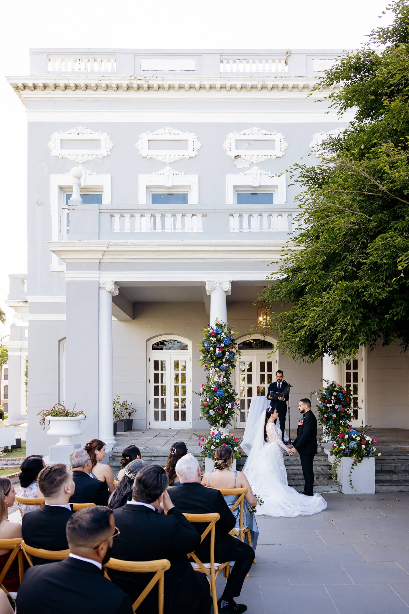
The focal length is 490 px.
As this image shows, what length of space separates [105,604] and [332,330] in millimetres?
5648

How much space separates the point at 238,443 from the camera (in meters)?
9.40

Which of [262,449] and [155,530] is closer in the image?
[155,530]

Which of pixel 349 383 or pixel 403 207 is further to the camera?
pixel 349 383

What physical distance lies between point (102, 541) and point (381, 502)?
715 cm

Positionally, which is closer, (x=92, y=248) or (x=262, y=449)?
(x=262, y=449)

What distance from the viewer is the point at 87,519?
241cm

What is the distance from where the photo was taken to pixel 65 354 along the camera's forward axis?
12.5 metres

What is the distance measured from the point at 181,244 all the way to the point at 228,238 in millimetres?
1058

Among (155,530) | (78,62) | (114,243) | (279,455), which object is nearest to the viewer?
(155,530)

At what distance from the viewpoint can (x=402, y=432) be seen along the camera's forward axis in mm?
13406

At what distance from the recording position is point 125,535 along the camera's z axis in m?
3.12

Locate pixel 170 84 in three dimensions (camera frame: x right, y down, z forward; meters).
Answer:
(-1.00, -6.44, 14.22)

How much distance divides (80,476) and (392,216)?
552cm

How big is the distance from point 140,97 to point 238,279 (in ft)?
23.3

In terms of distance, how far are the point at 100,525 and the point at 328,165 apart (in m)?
11.4

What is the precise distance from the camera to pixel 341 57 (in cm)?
862

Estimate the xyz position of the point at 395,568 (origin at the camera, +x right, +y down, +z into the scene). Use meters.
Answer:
(2.07, 2.83, 5.33)

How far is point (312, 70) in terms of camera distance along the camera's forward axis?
47.6 feet

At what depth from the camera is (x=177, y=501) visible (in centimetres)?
408

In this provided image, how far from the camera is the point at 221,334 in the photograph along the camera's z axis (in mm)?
9742

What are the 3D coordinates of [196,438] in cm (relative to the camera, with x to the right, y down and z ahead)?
(-21, 335, 1248)

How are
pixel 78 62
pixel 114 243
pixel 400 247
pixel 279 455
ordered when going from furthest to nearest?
pixel 78 62 → pixel 114 243 → pixel 279 455 → pixel 400 247
